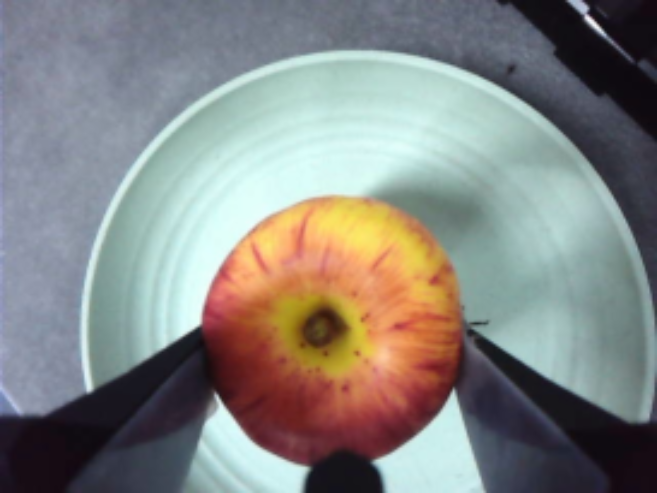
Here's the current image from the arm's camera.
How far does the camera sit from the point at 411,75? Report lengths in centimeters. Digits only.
16.0
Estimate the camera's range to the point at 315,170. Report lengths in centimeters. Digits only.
18.9
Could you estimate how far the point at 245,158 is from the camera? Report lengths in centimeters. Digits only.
18.8
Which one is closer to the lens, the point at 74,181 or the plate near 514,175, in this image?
plate near 514,175
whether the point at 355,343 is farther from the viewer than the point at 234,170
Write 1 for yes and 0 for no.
0
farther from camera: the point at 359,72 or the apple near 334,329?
point at 359,72
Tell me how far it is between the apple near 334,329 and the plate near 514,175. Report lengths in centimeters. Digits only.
9.5
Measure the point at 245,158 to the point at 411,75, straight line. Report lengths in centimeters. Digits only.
7.3
